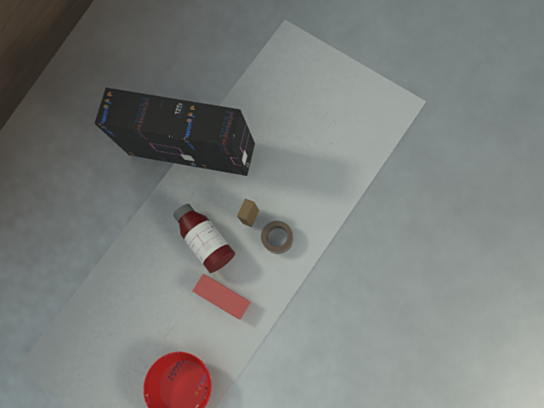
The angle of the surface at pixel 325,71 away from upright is 90 degrees.
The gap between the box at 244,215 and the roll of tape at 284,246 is 2.1 cm.
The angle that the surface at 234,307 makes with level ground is 0 degrees.
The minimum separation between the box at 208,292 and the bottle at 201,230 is 0.6 cm.
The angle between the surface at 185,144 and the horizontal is 90 degrees.
